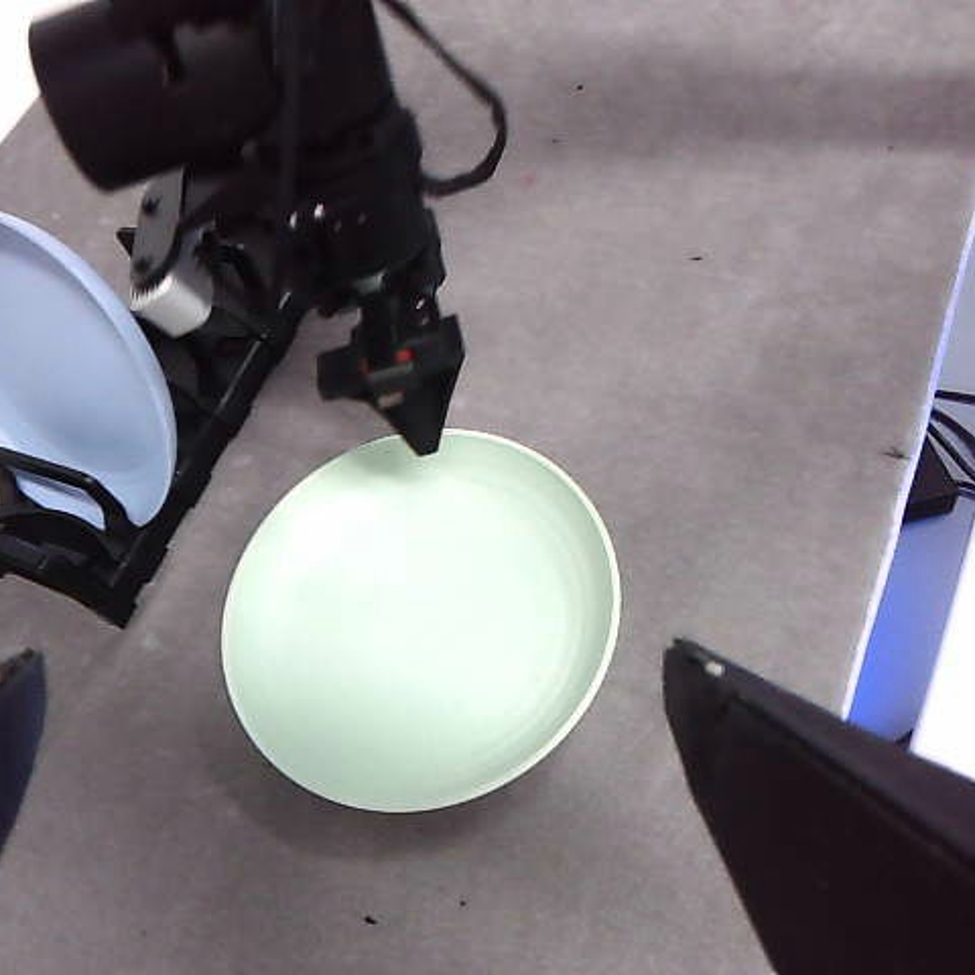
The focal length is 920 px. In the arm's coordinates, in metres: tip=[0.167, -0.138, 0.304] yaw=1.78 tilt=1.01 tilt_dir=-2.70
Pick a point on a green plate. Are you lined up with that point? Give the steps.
Green plate: pixel (425, 604)
Where the gripper would land, going straight down: (630, 962)
Offset right in the image ≈ -0.072 m
Offset up in the image ≈ 0.166 m
Image right, in the arm's axes = (cos(yaw), sin(yaw)) = (cos(1.78), sin(1.78)) = (-0.208, 0.978)
Image up, in the arm's axes = (-sin(yaw), cos(yaw)) = (-0.978, -0.208)
Move = offset right · image right + offset up · image up = -0.072 · (-0.208, 0.978) + 0.166 · (-0.978, -0.208) = (-0.147, -0.105) m
New position = tip + move = (0.167, -0.138) + (-0.147, -0.105) = (0.020, -0.243) m
Distance to move = √((-0.147)² + (-0.105)²) = 0.181 m
Lined up (within 0.02 m)? 0.181 ≥ 0.02, so no
